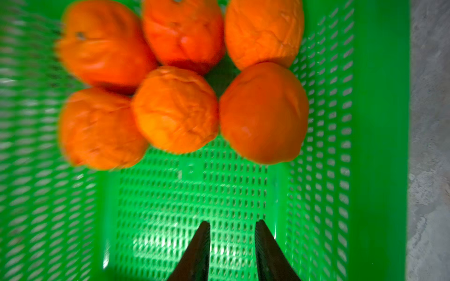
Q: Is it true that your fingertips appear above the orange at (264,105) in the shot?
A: no
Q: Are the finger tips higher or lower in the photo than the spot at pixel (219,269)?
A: higher
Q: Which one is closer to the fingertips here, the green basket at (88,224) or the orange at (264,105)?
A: the orange
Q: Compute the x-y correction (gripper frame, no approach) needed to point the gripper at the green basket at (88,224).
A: left by 0.155 m, down by 0.067 m
